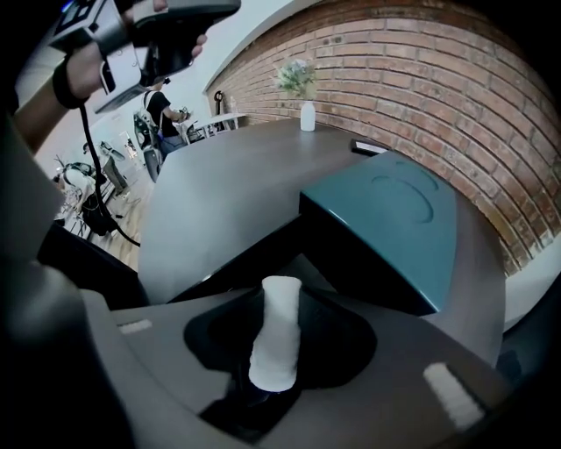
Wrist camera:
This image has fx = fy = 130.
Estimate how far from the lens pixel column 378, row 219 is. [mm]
94
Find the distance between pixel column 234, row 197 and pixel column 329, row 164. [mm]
226
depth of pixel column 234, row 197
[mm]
225
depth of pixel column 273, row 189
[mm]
232
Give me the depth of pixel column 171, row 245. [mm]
167
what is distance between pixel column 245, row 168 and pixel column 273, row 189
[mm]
115
